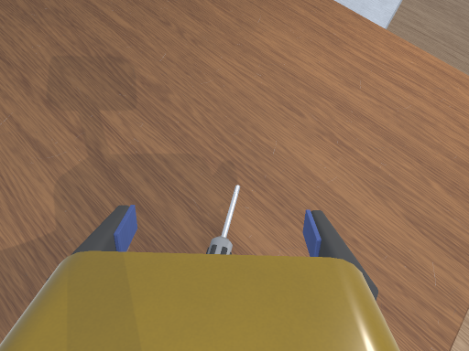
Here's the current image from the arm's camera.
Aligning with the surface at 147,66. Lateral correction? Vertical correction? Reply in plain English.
Aiming the tool tip at the surface at 147,66 without moving forward requires 10.5 centimeters to the left and 4.5 centimeters up.
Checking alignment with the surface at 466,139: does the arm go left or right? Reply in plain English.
For alignment with the surface at 466,139, the direction of travel is right.
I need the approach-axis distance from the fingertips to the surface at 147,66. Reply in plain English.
The approach-axis offset between the TCP and the surface at 147,66 is 28.4 centimeters.
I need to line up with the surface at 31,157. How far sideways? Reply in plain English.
Lining my fingers up with the surface at 31,157 takes a sideways move of 18.3 centimeters to the left.
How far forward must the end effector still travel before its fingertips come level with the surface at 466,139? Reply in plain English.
Ignoring sideways offset, the surface at 466,139 is ahead of the fingertips along the gripper's pointing direction by 26.7 centimeters.
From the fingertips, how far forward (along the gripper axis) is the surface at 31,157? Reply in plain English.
Along the gripper's pointing direction, the surface at 31,157 lies ahead of the fingertips by 13.3 centimeters.
